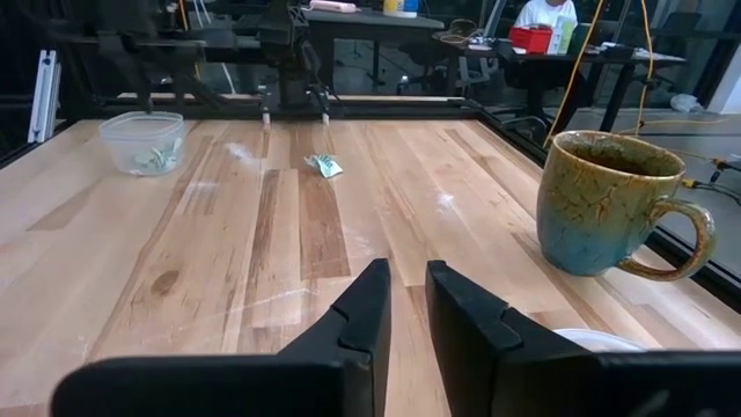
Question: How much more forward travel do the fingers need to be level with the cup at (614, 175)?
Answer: 17.4 cm

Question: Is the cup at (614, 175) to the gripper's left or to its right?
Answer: right

